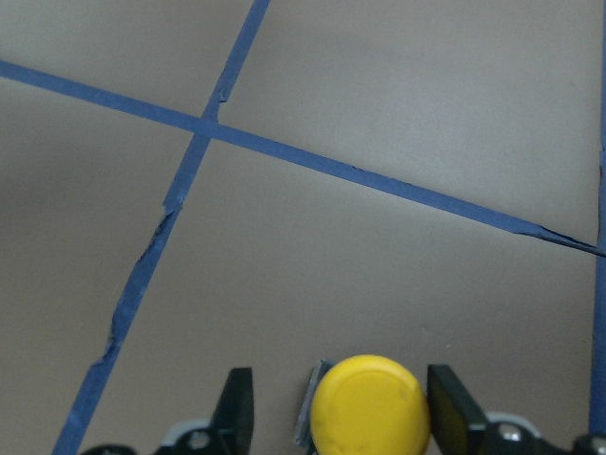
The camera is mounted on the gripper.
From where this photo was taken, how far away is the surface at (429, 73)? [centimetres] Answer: 28.4cm
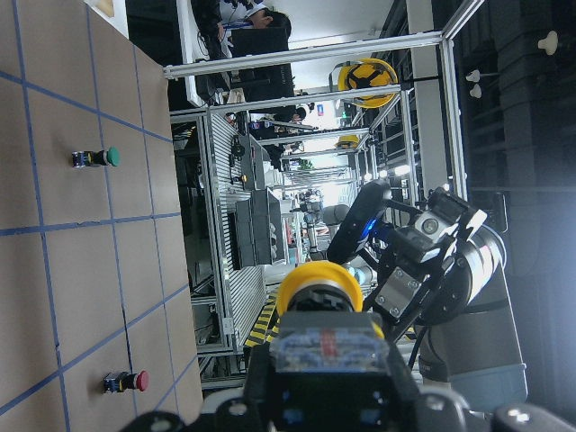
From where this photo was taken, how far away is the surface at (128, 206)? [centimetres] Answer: 101.4cm
